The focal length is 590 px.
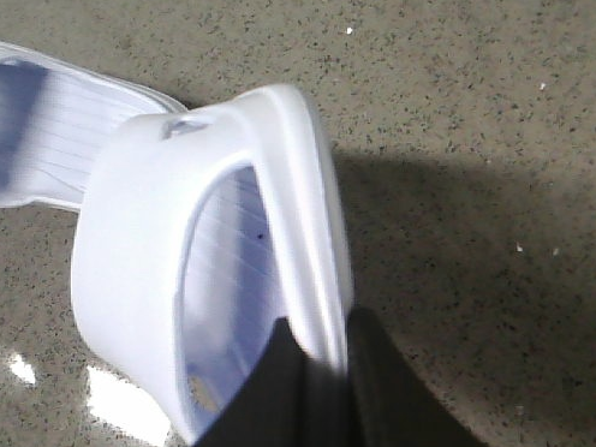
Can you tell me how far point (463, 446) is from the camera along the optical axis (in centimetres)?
7.0

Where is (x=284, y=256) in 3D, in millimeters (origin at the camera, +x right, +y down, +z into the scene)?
(-2, 6, 107)

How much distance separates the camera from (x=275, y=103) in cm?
12.7

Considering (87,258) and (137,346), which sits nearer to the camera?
(137,346)

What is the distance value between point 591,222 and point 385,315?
0.341 ft

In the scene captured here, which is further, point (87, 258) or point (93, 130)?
point (93, 130)

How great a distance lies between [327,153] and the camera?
0.390 ft

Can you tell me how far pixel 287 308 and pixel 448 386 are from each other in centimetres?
18.2

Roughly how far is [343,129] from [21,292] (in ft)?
0.852

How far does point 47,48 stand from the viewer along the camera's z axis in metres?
0.535

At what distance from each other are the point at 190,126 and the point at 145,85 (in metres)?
0.301

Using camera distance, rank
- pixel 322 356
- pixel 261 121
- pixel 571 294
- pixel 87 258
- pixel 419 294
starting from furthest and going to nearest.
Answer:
1. pixel 419 294
2. pixel 571 294
3. pixel 87 258
4. pixel 261 121
5. pixel 322 356

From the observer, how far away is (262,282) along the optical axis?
0.164 metres

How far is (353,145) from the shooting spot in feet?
1.100

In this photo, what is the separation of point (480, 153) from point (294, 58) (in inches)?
5.85

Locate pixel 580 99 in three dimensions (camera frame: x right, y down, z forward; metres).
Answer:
(0.138, -0.060, 0.279)

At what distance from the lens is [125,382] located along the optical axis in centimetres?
35.9

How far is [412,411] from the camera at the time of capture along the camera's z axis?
0.258 feet

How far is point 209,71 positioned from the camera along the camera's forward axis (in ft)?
1.374

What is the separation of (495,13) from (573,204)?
12.3cm

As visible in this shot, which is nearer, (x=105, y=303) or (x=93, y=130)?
(x=105, y=303)

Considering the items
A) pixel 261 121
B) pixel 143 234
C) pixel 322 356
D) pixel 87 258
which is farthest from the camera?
pixel 87 258

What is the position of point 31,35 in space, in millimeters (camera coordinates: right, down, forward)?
(-246, -175, 556)
